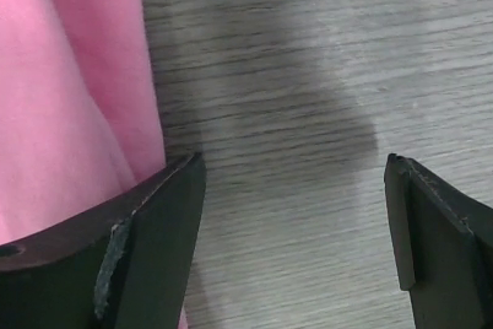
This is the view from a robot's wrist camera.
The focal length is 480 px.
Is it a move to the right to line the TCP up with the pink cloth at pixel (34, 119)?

No.

